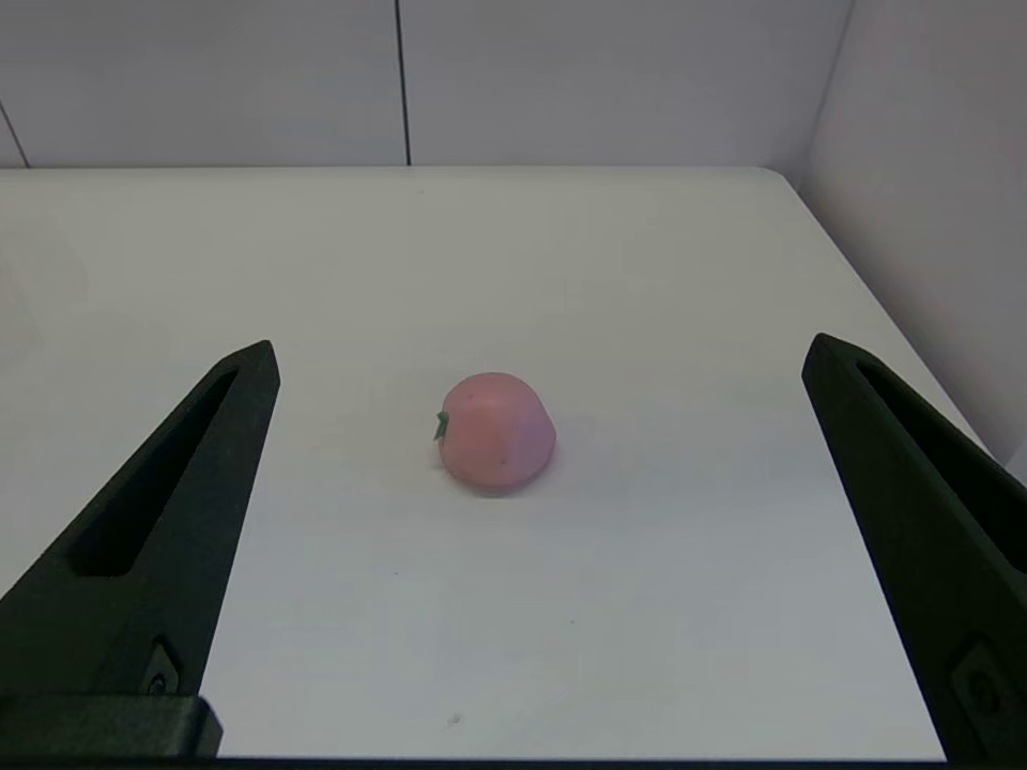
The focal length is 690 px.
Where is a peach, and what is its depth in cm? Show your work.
Pixel: (495, 430)
Endpoints: (495, 372), (495, 493)
Size in the image = 493 - 372 = 121 px
Physical size ≈ 6.3 cm
Distance from the camera = focal length × physical size / size in the image = 690 × 6.3 / 121 = 35.9 cm
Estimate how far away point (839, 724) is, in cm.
26.9
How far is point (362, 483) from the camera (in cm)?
37.4
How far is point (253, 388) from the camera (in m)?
0.113
